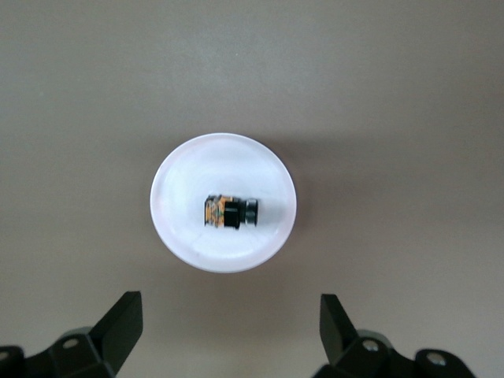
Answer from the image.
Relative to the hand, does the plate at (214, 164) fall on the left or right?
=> left
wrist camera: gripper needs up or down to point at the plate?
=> up
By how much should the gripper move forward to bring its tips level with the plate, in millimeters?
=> 234mm
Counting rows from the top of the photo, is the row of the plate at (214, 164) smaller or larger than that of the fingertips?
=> smaller
